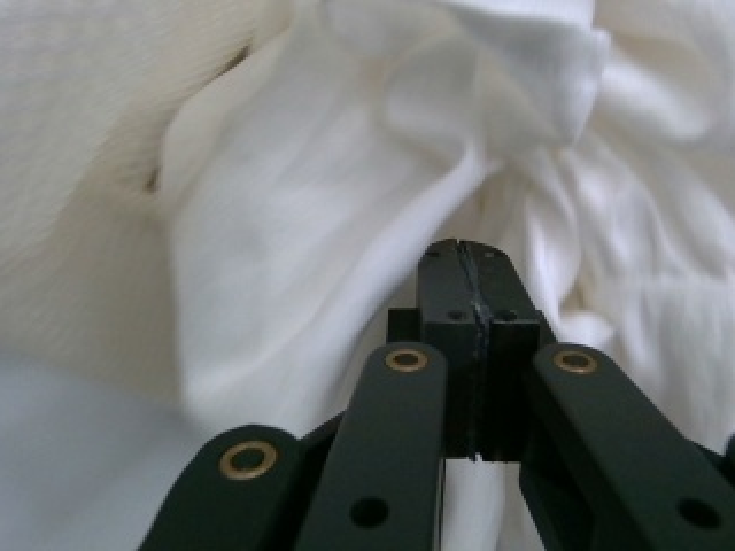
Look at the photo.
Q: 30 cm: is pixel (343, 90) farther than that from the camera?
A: no
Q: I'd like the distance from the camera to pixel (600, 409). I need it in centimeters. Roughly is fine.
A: about 6 cm
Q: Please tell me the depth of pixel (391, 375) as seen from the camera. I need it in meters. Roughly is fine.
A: about 0.07 m
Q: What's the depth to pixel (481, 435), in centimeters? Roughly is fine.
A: about 8 cm
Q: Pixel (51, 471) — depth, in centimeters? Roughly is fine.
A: about 16 cm
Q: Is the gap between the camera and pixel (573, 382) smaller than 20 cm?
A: yes
